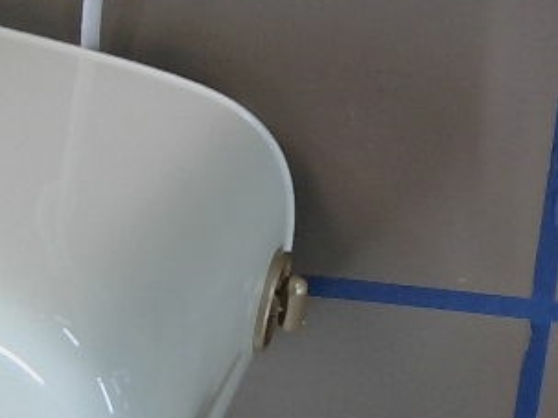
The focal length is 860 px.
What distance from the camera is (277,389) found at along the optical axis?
0.39m

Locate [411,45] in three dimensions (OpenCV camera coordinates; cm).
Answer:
(4.9, -6.1, 31.5)

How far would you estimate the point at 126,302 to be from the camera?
22.7cm

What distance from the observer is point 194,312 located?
0.25 m

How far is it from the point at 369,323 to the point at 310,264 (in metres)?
0.04

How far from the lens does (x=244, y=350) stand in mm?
299

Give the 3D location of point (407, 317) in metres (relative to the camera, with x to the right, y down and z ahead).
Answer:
(0.055, 0.046, 0.363)

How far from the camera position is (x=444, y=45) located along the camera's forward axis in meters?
0.31

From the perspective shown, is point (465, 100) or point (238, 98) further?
point (238, 98)

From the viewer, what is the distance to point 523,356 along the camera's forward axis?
35.8cm

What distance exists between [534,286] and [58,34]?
8.54 inches

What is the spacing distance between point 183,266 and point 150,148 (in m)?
0.05

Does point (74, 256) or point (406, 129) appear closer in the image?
point (74, 256)

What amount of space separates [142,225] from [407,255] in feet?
0.46

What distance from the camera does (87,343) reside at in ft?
0.70

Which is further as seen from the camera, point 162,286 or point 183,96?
point 183,96

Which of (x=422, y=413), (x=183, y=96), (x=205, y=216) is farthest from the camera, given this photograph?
(x=422, y=413)

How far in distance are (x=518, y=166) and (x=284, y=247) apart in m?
0.10

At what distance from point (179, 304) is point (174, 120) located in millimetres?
77

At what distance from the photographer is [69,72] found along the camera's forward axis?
0.31 metres

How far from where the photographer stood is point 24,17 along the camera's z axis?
34.7 centimetres

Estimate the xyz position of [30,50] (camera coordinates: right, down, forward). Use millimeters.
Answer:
(-90, -58, 320)

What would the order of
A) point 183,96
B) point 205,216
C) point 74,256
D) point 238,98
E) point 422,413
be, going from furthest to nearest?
1. point 422,413
2. point 238,98
3. point 183,96
4. point 205,216
5. point 74,256
